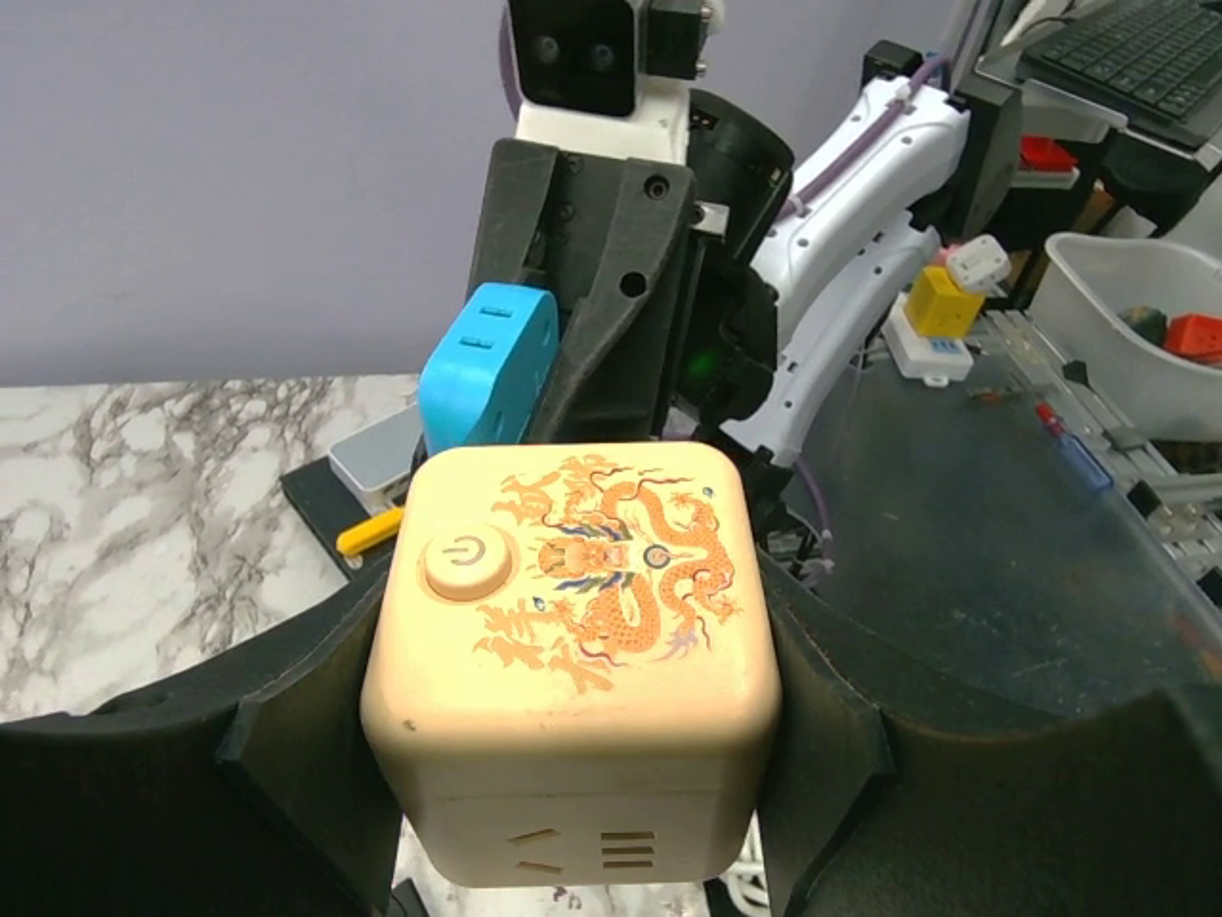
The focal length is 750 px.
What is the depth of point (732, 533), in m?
0.12
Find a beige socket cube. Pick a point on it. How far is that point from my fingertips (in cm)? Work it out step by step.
Where the fingertips would meet: pixel (583, 562), depth ≈ 14.9 cm
Beige socket cube: pixel (569, 702), depth ≈ 9.6 cm
Forward = object depth - fingertip depth = 9.6 - 14.9 = -5.3 cm
Right of the fingertips ≈ 0.1 cm
Down from the fingertips ≈ 1.1 cm
Total distance = sqrt(forward^2 + right^2 + down^2) = sqrt((-5.3)^2 + 0.1^2 + 1.1^2) = 5.4 cm
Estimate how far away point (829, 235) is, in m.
0.40
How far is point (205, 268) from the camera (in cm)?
70.8
